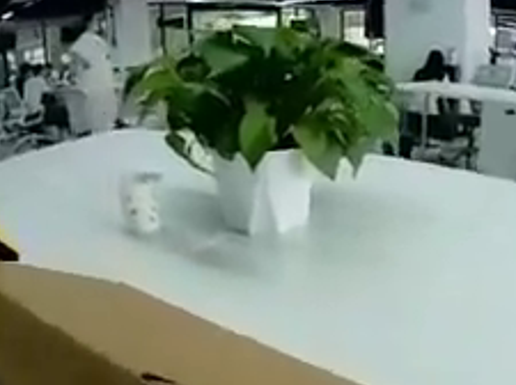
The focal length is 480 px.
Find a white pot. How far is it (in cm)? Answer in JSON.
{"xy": [264, 202], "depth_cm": 67.1}
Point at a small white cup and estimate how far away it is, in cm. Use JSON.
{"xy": [136, 189], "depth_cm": 69.9}
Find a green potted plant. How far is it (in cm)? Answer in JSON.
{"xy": [280, 104], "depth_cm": 59.9}
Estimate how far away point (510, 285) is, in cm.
54.4
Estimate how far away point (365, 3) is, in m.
5.21
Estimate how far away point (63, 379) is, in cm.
15.0
